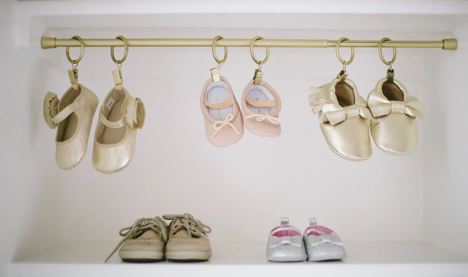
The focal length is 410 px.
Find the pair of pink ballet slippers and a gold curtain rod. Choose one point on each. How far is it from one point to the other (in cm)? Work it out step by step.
Pair of pink ballet slippers: pixel (231, 114), depth ≈ 55.3 cm
Gold curtain rod: pixel (240, 42), depth ≈ 55.5 cm
Difference across the image ≈ 9.8 cm
Depth difference = 55.5 - 55.3 = 0.2 cm
Total distance = sqrt(difference across the image^2 + depth difference^2) = sqrt(9.8^2 + 0.2^2) = 9.8 cm
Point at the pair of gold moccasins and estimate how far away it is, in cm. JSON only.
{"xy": [363, 117], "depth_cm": 53.7}
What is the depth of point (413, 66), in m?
0.71
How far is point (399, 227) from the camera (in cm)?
70.0
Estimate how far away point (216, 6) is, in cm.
53.1
